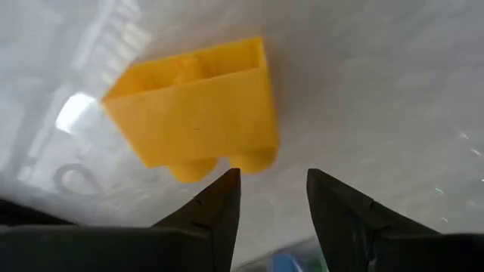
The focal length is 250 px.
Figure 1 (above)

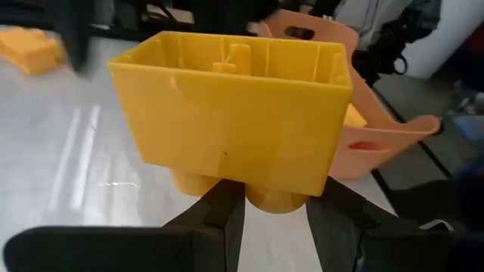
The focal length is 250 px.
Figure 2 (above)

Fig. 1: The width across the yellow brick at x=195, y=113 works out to 61 mm.
